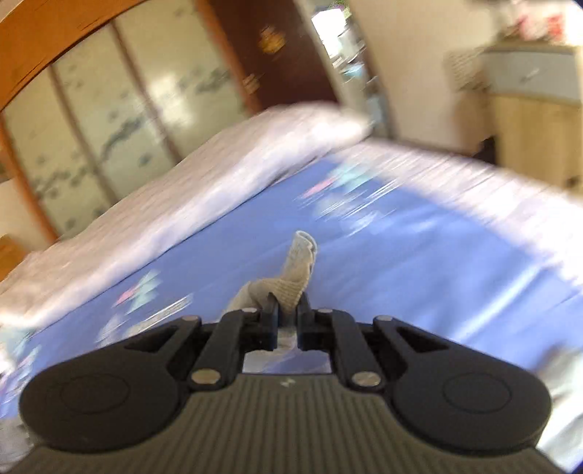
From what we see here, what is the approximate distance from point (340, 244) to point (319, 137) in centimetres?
48.0

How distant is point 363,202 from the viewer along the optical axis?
505mm

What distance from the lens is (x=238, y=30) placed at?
184.6 cm

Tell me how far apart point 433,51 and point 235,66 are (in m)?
1.43

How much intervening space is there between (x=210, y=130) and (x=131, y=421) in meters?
2.17

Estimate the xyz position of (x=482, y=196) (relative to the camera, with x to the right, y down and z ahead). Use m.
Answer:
(0.332, -0.065, 0.361)

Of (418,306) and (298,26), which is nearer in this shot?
(418,306)

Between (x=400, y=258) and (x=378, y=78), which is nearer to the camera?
(x=400, y=258)

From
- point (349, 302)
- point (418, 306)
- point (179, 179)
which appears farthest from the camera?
point (179, 179)

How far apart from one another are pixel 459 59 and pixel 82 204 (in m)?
2.75

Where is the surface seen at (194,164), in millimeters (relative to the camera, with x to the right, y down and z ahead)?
(-370, -293, 1051)

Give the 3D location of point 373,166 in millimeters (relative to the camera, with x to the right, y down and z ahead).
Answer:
(219, -170, 625)

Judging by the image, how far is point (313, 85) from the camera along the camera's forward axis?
2.28 m

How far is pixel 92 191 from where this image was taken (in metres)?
1.77

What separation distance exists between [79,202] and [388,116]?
2566 mm

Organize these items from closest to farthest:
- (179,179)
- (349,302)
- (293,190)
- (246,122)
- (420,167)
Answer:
(349,302)
(420,167)
(293,190)
(179,179)
(246,122)

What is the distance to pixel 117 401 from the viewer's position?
1.65 inches

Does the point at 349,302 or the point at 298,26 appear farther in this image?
the point at 298,26

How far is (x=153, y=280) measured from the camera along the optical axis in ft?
2.04

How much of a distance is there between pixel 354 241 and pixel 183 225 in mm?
518

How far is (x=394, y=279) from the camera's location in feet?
1.06

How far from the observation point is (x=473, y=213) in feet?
1.13

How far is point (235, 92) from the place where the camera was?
189.6 cm
